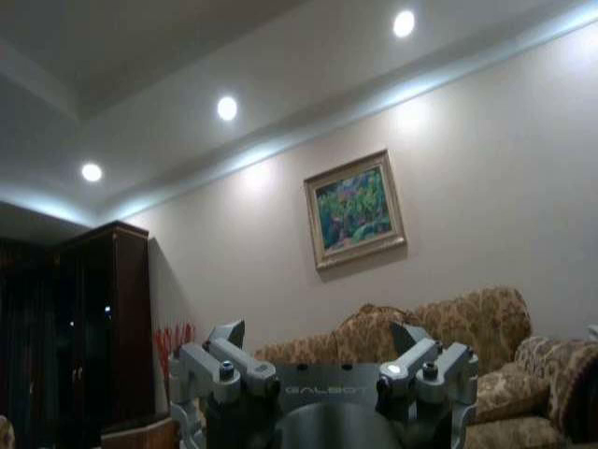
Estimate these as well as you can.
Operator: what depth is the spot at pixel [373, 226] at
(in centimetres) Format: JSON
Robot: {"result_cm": 267.3}
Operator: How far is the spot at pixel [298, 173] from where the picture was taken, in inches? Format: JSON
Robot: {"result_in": 116.6}
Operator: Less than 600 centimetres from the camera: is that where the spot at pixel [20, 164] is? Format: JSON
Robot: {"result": true}
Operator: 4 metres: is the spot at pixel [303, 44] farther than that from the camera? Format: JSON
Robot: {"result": false}
